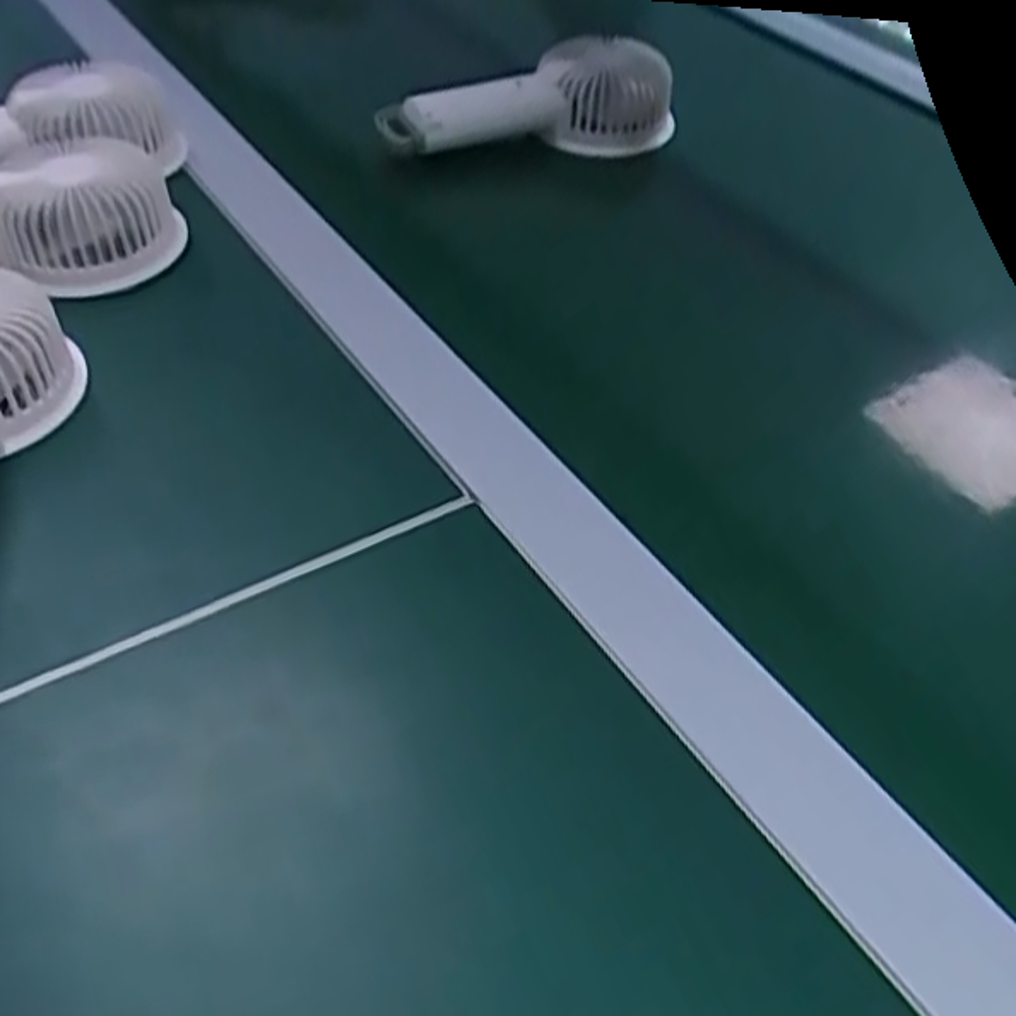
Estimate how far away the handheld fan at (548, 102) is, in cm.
57.9
